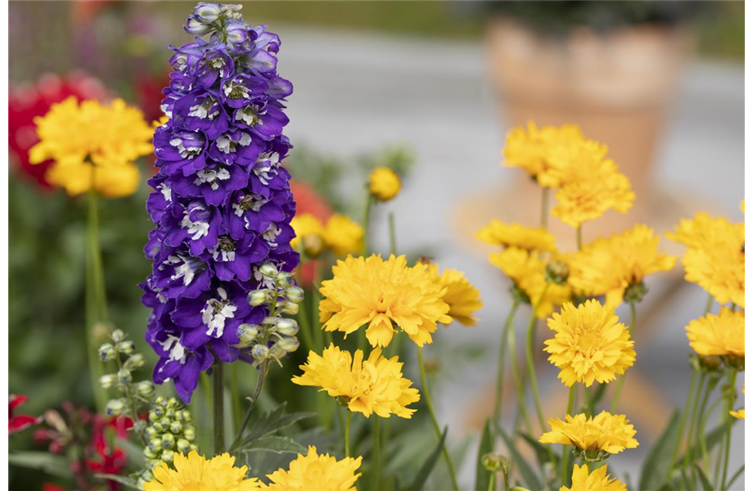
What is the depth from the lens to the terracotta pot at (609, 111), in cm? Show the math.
Edge pixels: (589, 30), (589, 235)
Real size across the line of sight ≈ 21.2 cm
Size in the image = 235 - 30 = 205 px
Focal length ≈ 2580 px
Depth = focal length · real size / size in the image = 2580 · 21.2 / 205 = 266.8 cm
